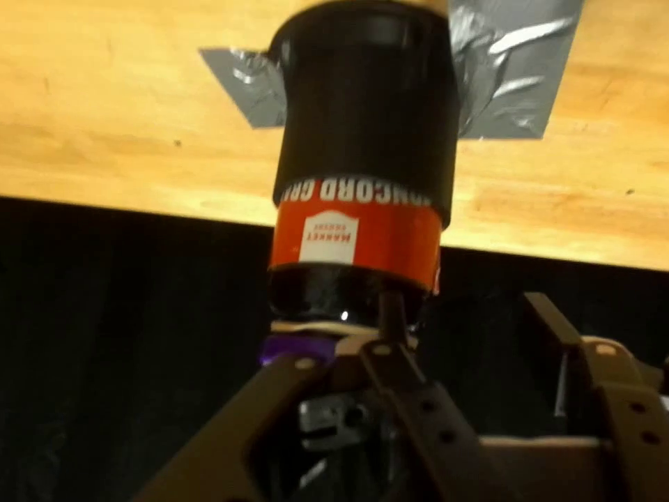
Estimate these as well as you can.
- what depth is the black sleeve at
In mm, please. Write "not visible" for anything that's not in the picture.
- The distance between the lens and the black sleeve is 198 mm.
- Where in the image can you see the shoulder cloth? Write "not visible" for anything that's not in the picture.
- not visible
